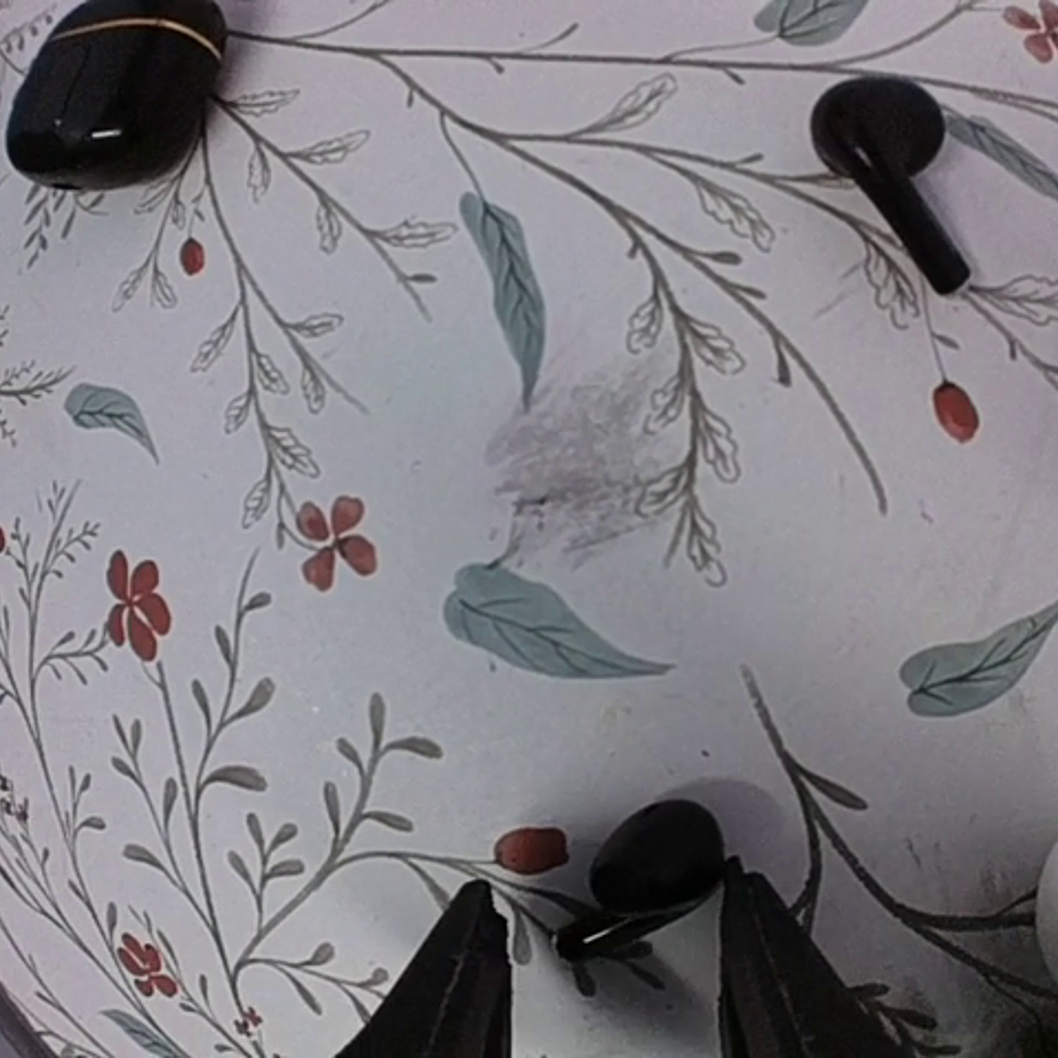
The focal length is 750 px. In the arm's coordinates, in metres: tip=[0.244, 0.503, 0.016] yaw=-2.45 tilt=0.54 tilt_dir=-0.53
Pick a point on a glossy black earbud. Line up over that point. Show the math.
Glossy black earbud: pixel (876, 126)
Going straight down, the gripper lands at: (612, 909)
Error right in the image ≈ 0.039 m
Error up in the image ≈ 0.102 m
Image right, in the arm's axes = (cos(yaw), sin(yaw)) = (cos(-2.45), sin(-2.45)) = (-0.770, -0.638)
Image up, in the arm's axes = (-sin(yaw), cos(yaw)) = (0.638, -0.770)
Move = error right × image right + error up × image up = 0.039 × (-0.770, -0.638) + 0.102 × (0.638, -0.770) = (0.035, -0.103) m
Goal = tip + move = (0.244, 0.503) + (0.035, -0.103) = (0.279, 0.400) m
Distance to move = √(0.035² + (-0.103)²) = 0.109 m
Lined up to begin with (within 0.02 m)? 0.109 ≥ 0.02, so no
